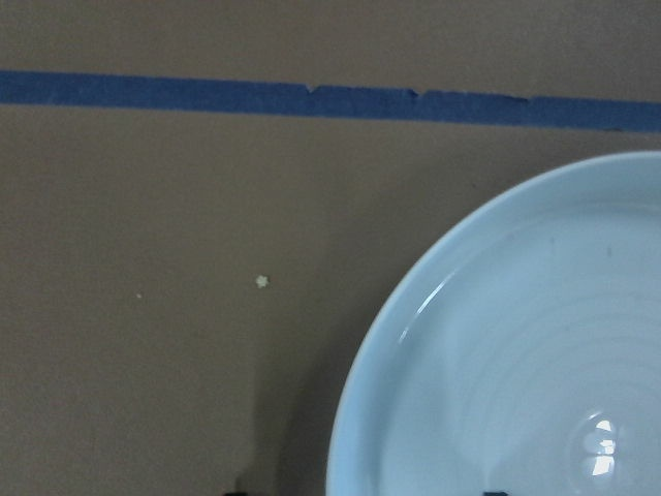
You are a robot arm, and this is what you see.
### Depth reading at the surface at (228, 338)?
About 14.4 cm from the camera.

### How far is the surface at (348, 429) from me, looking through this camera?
Somewhere near 13.4 cm.

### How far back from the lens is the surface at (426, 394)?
About 14.1 cm.

